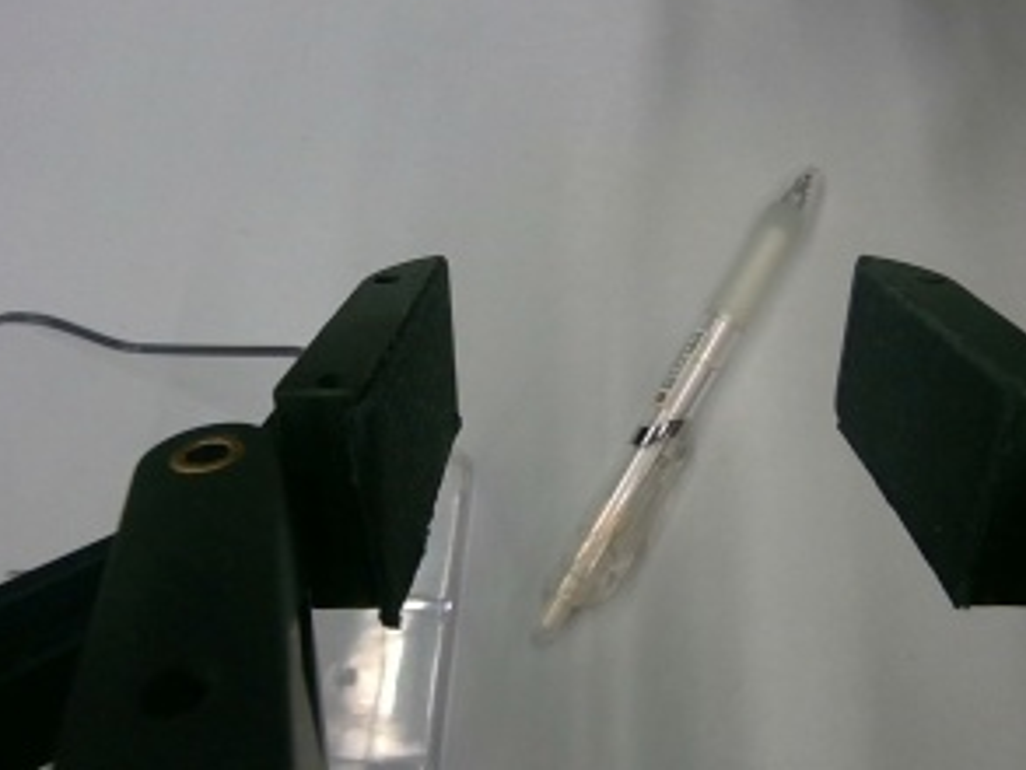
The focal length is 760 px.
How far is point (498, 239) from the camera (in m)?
0.240
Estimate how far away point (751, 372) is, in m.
0.213
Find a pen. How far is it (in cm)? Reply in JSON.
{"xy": [614, 540], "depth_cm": 20.4}
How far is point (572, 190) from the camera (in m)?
0.242
